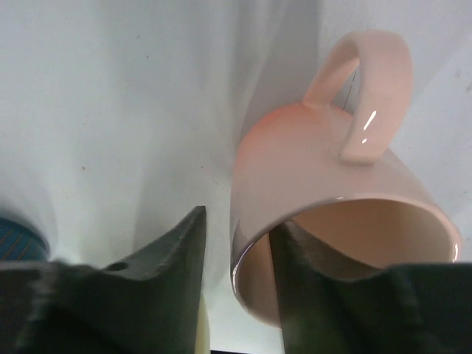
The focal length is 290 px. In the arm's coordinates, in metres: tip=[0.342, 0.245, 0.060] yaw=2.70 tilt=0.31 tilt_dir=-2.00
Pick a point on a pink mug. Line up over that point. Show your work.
Pink mug: at (310, 162)
Where the gripper would land: (237, 211)
Gap right in the image ~ 0.027 m
Gap up in the image ~ 0.043 m
Image right, in the arm's axes = (cos(yaw), sin(yaw)) = (cos(2.70), sin(2.70)) = (-0.904, 0.427)
Image up, in the arm's axes = (-sin(yaw), cos(yaw)) = (-0.427, -0.904)
Move = gap right * image right + gap up * image up = 0.027 * (-0.904, 0.427) + 0.043 * (-0.427, -0.904) = (-0.043, -0.027) m
New position = tip + move = (0.342, 0.245) + (-0.043, -0.027) = (0.299, 0.218) m
Distance to move = sqrt((-0.043)**2 + (-0.027)**2) = 0.051 m
Lined up before moving (within 0.02 m)? 0.051 >= 0.02, so no
